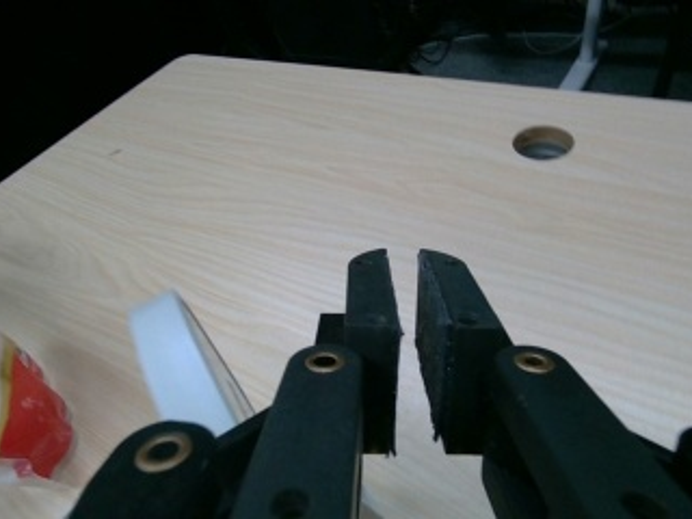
(1) Kindly provide the distance between the lid at 180,362 and pixel 427,40. Give it in cm.
Solution: My estimate is 192.7 centimetres.
(2) What's the range from the camera to the lid at 180,362? Give it in cm.
Solution: Maybe 10.0 centimetres.
(3) Where along the depth axis is pixel 427,40, counting from the camera? Give it in cm.
Solution: 178.7 centimetres or so.
(4) How far is pixel 377,461 away from pixel 513,197? Give it in cm.
Solution: Approximately 22.0 centimetres.
(5) Depth estimate for pixel 468,232, please. Give it in cm.
Solution: Approximately 34.5 centimetres.
(6) What is the distance between the camera and pixel 513,197? Give it in cm.
Solution: The depth is 35.8 centimetres.
